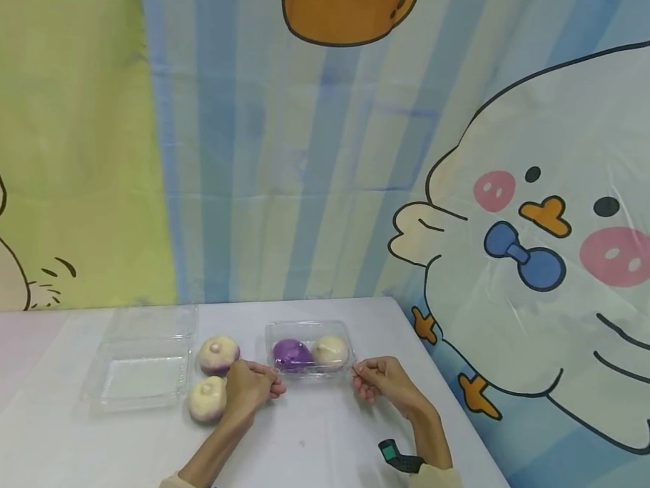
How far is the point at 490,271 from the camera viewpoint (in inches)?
26.72

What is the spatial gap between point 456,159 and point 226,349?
0.60 metres

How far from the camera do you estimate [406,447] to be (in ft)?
2.03

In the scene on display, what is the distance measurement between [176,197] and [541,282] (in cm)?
62.0

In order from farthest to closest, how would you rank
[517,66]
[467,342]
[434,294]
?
[434,294] > [467,342] > [517,66]

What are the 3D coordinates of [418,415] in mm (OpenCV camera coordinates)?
(142, 294, 544)

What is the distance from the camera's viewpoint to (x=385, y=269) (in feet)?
2.83

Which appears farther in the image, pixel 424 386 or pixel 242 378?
pixel 424 386

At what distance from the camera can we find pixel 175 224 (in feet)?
1.94

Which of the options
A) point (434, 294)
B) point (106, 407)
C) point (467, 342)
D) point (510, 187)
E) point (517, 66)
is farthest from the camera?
point (434, 294)

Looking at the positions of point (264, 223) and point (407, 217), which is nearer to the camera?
point (264, 223)

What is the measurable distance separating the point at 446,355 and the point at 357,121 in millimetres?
583

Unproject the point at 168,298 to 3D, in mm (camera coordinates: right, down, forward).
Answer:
(-353, 138, 721)

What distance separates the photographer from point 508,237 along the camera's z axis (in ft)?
2.12

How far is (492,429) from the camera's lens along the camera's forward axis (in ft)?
2.25

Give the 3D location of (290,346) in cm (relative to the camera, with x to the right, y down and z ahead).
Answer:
(-6.9, 22.2, 65.6)

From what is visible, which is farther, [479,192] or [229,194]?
[479,192]

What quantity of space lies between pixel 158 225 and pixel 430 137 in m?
0.54

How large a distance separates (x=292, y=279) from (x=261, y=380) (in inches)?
11.66

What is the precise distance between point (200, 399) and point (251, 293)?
290 millimetres

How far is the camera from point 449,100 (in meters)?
0.62

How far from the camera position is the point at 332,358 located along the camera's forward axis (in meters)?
0.66

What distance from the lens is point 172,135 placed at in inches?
19.19
